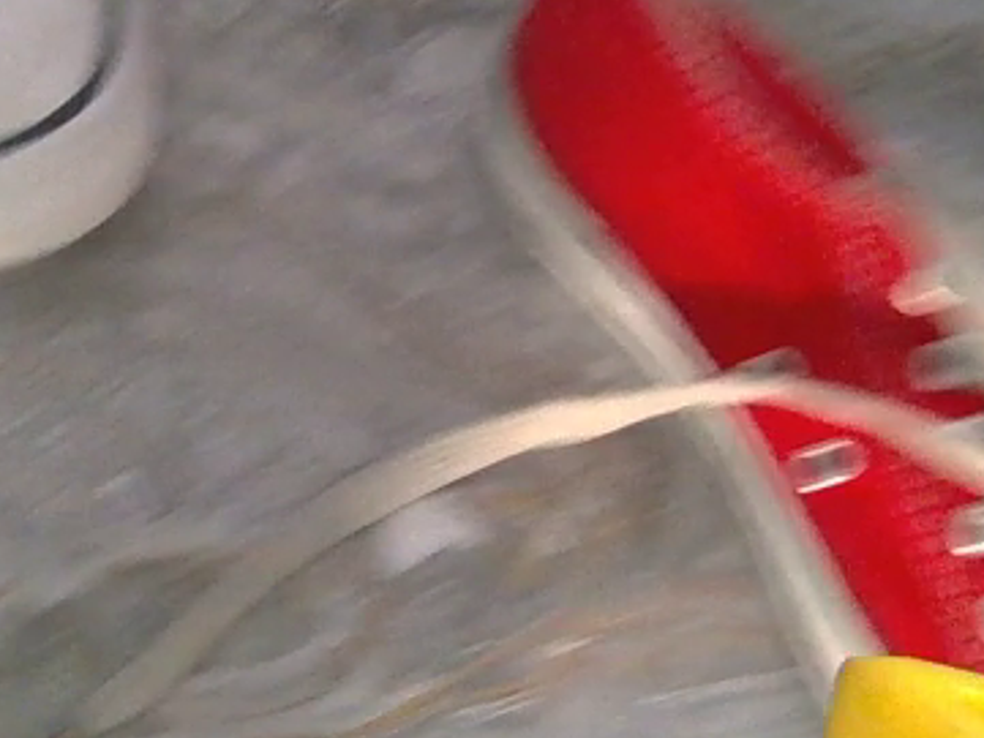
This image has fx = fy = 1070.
### If the gripper swept sideways toward the white sole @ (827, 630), which of its sides, right or left, would the gripper reach first, as seen from the camera?
left

### If only the gripper can be moved, which way, left or right, should it go in the camera image to line up with the white sole?
right

